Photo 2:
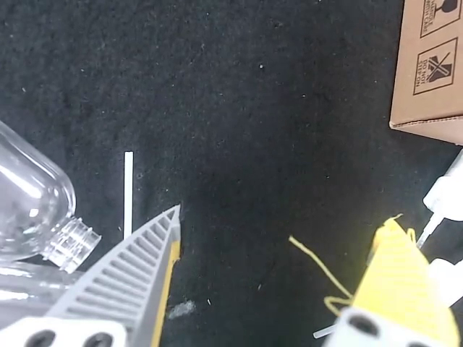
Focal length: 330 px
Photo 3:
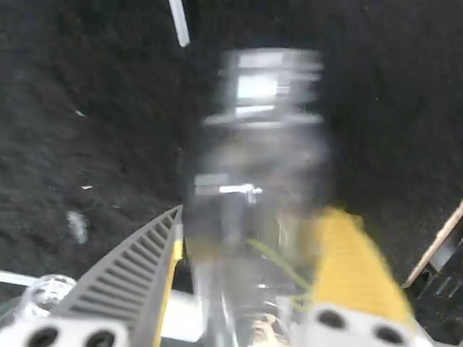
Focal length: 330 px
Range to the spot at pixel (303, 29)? 11.8 centimeters.
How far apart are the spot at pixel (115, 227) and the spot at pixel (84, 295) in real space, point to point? 7.0 centimeters.
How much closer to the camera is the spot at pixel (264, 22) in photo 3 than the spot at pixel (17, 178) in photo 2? 3.7 centimeters.
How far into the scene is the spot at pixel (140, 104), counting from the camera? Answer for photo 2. 17.3 centimeters.
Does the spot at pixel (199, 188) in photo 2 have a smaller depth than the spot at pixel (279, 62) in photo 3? No.
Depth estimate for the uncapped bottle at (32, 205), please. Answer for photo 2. 15.5 centimeters.
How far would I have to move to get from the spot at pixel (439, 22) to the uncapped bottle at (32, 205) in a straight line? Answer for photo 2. 22.7 centimeters.
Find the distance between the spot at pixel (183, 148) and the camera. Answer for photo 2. 17.7 centimeters.
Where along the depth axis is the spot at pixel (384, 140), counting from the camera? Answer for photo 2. 20.1 centimeters.
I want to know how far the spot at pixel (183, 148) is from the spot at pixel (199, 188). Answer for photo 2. 2.3 centimeters.
